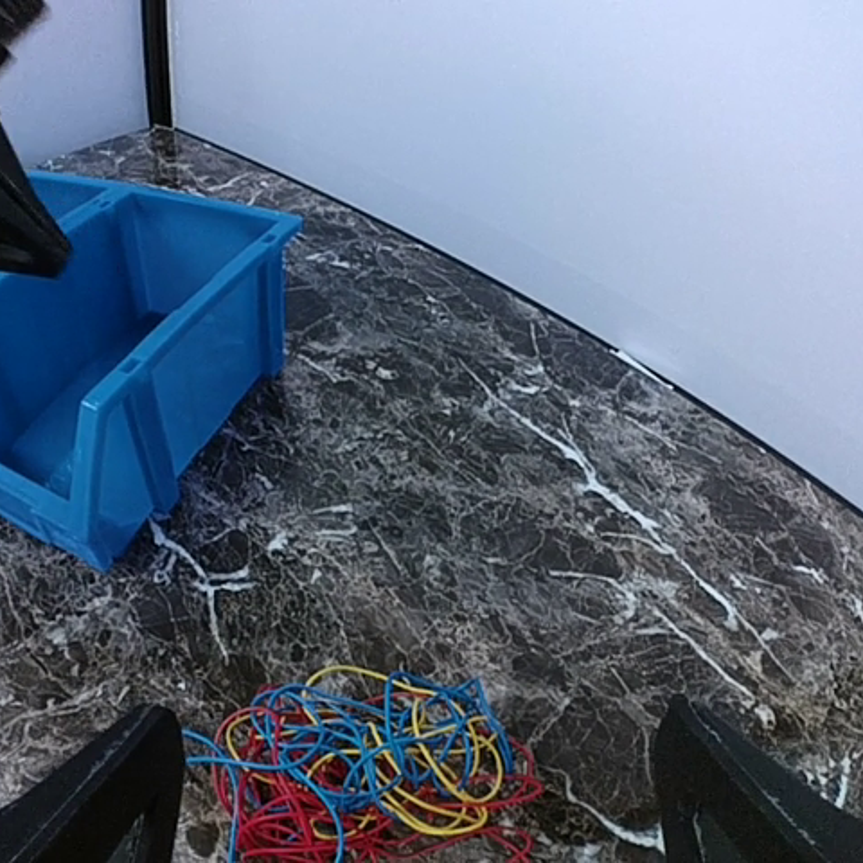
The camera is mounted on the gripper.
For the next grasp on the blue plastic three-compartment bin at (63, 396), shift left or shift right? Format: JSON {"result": "left"}
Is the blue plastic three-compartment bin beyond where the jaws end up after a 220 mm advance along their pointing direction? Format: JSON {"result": true}
